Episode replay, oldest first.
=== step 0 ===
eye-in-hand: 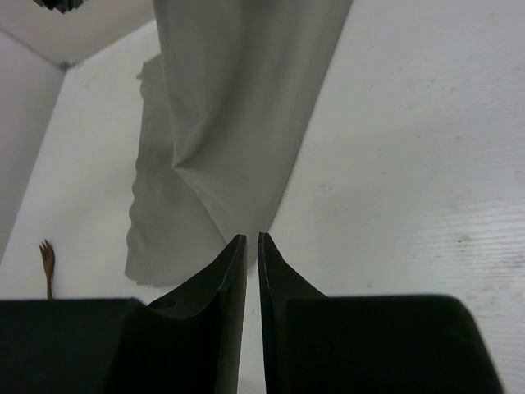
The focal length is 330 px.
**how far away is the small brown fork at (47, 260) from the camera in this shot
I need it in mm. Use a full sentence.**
The range from the camera to the small brown fork at (47, 260) is 492 mm.

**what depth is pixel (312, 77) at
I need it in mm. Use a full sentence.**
In this image, the depth of pixel (312, 77) is roughly 330 mm.

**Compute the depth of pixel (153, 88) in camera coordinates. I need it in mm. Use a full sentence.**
The distance from the camera to pixel (153, 88) is 476 mm.

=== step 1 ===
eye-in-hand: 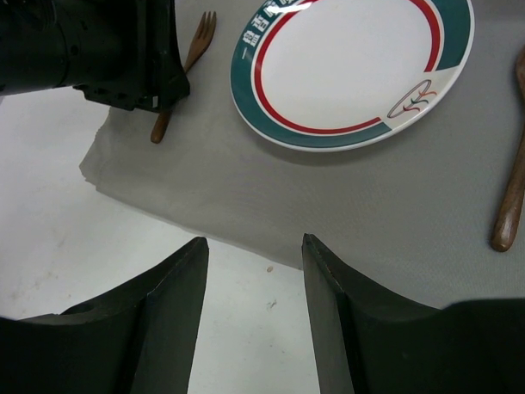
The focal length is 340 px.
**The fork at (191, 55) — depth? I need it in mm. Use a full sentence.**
Relative to the camera, the fork at (191, 55) sits at a depth of 376 mm.

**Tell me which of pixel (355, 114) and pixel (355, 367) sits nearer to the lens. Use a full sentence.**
For pixel (355, 114) versus pixel (355, 367), closer to the camera is pixel (355, 367).

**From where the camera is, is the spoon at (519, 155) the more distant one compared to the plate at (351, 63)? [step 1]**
No

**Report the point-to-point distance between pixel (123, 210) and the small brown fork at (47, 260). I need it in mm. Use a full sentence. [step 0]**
The Euclidean distance from pixel (123, 210) to the small brown fork at (47, 260) measures 175 mm.

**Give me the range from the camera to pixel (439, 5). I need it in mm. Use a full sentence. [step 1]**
Measured from the camera, pixel (439, 5) is 267 mm away.

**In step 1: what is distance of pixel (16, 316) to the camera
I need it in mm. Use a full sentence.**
From where the picture was taken, pixel (16, 316) is about 366 mm away.

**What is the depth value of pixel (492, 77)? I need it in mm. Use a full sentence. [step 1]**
As far as I can tell, pixel (492, 77) is 248 mm from the camera.

